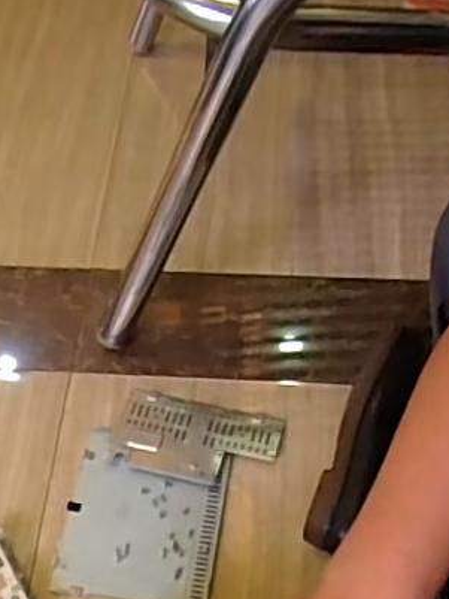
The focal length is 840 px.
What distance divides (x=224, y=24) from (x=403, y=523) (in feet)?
1.545

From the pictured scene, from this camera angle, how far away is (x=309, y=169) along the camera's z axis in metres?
1.225

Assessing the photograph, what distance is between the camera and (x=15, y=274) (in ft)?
3.502

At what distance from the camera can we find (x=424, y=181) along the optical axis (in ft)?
4.023

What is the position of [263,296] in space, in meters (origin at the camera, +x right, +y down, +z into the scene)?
(0.049, -0.004, 1.064)

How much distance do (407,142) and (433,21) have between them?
1.747 ft

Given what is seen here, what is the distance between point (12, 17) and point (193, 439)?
809 mm

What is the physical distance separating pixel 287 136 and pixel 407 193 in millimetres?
206

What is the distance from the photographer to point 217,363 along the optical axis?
3.276 ft

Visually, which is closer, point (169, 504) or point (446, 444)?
point (446, 444)

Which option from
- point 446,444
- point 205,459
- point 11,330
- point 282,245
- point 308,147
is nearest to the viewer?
point 446,444

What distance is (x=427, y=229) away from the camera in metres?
1.159

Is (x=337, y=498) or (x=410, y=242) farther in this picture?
(x=410, y=242)

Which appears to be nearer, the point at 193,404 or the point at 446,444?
the point at 446,444

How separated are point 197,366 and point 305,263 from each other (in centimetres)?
21.2

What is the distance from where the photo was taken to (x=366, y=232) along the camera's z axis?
1.148m

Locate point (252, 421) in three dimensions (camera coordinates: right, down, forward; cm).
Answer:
(3.1, 13.6, 93.9)

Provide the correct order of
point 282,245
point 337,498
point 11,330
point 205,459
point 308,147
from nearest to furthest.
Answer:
point 337,498
point 205,459
point 11,330
point 282,245
point 308,147

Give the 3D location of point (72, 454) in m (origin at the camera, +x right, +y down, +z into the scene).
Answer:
(-0.167, 0.170, 0.916)

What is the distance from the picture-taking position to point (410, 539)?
1.358ft

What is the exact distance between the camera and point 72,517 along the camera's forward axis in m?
0.871

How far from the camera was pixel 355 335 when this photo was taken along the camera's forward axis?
1022 millimetres

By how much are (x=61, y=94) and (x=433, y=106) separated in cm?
58.0
